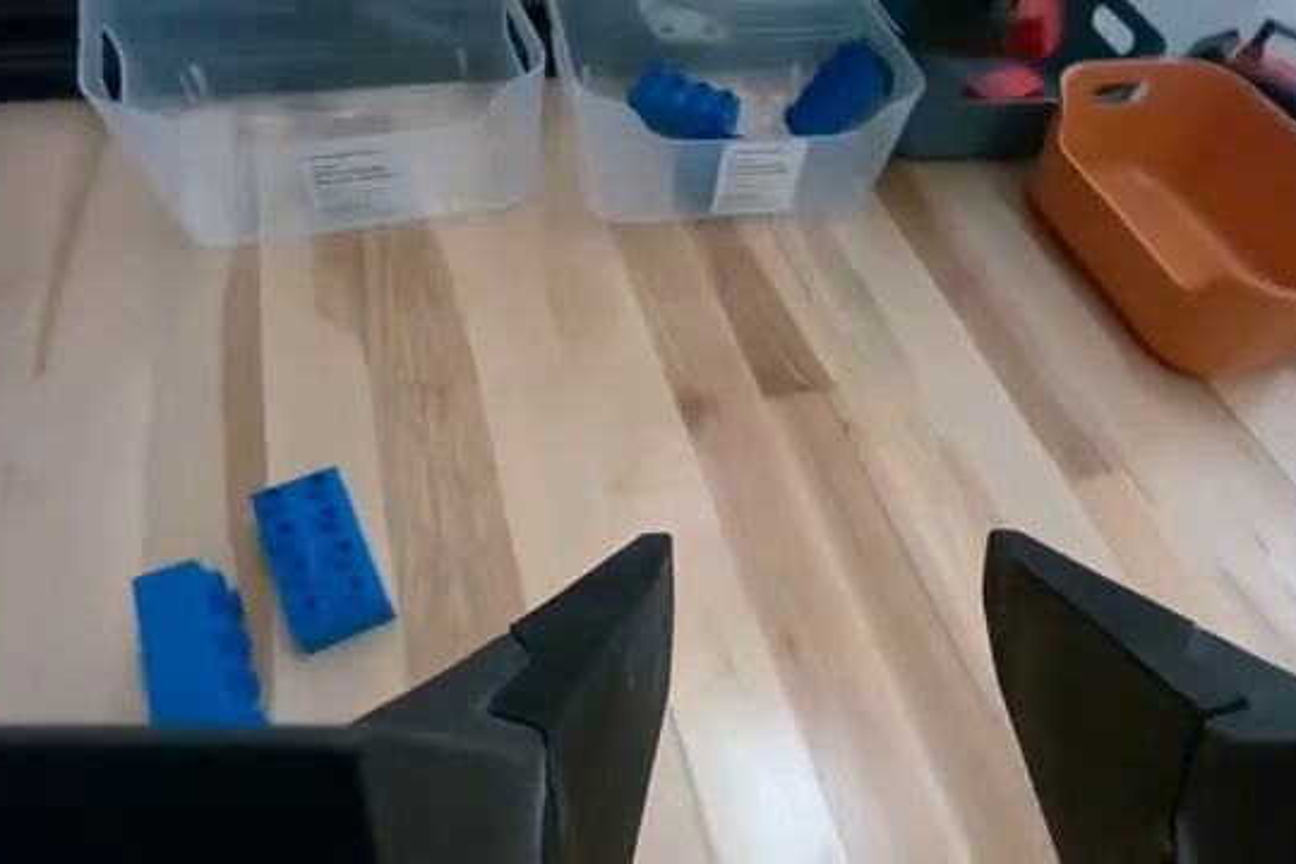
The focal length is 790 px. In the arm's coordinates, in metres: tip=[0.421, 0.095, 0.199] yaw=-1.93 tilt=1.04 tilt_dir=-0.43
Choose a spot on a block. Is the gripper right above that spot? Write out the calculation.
Block: pixel (334, 601)
Going straight down, the gripper lands at: (712, 859)
Error right in the picture ≈ -0.139 m
Error up in the picture ≈ 0.073 m
Picture right, in the arm's axes = (cos(yaw), sin(yaw)) = (cos(-1.93), sin(-1.93)) = (-0.352, -0.936)
Picture up, in the arm's axes = (-sin(yaw), cos(yaw)) = (0.936, -0.352)
Move = error right × picture right + error up × picture up = -0.139 × (-0.352, -0.936) + 0.073 × (0.936, -0.352) = (0.117, 0.104) m
Target = tip + move = (0.421, 0.095) + (0.117, 0.104) = (0.538, 0.199) m
Distance to move = √(0.117² + 0.104²) = 0.157 m
Lined up (within 0.02 m)? 0.157 ≥ 0.02, so no
